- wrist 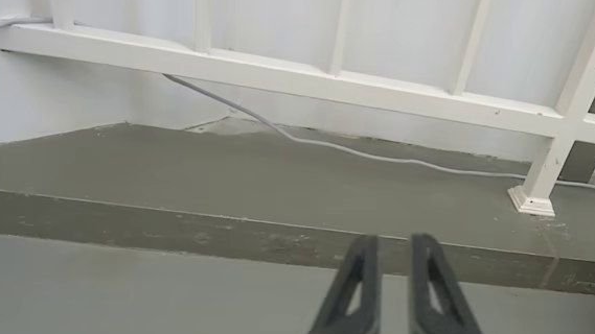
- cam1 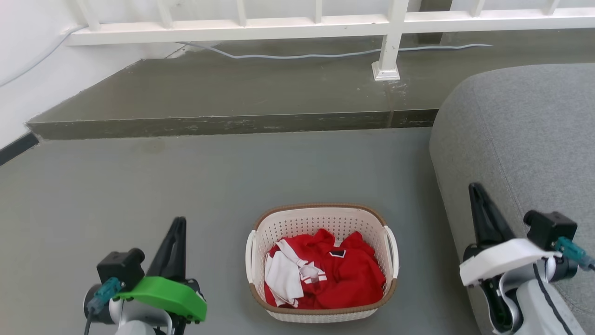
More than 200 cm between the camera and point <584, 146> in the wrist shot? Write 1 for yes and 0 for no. 0
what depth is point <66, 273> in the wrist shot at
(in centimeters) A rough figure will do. About 71 cm.
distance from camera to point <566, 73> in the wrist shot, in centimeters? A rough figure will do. It's 98 cm away.
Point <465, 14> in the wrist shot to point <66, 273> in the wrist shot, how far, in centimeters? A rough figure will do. It's about 78 cm.
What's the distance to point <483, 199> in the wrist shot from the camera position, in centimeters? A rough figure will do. 86 cm.
